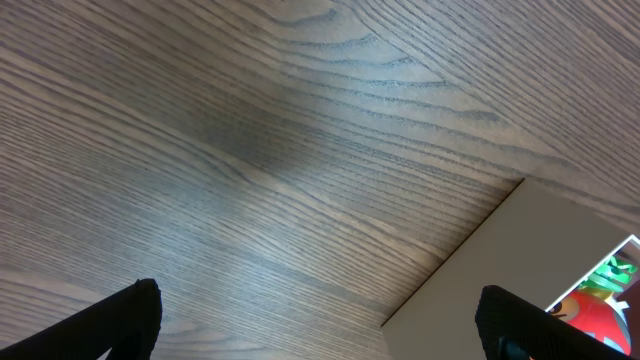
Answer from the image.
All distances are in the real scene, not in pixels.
Straight-line distance, the point at 521,40 to the point at 560,113? 0.070 meters.
the depth at the point at 560,113? 0.254 meters.
Give the depth of the point at 340,70 relative to the camera. 0.226 meters.
Which has more distance from the camera: the point at 507,320 or the point at 192,278? The point at 192,278.
Find the distance between the point at 369,42 and the camera. 0.221 meters.
Distance of the point at 507,320 relative to the point at 192,278? 0.253 meters.
